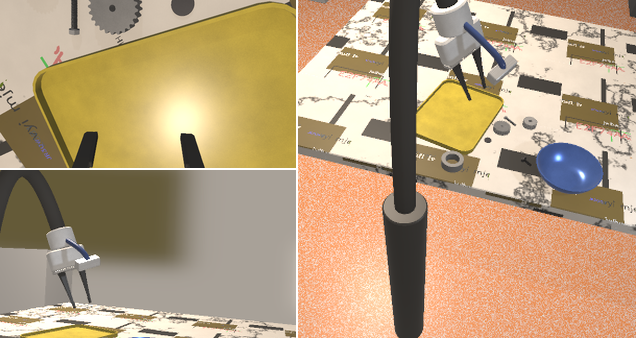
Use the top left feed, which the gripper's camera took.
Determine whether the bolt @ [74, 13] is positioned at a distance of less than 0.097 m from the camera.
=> No.
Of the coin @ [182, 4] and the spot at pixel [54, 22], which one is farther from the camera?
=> The spot at pixel [54, 22] is deeper.
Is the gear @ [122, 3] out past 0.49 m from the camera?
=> No.
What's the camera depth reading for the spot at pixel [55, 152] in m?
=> That's 0.295 m.
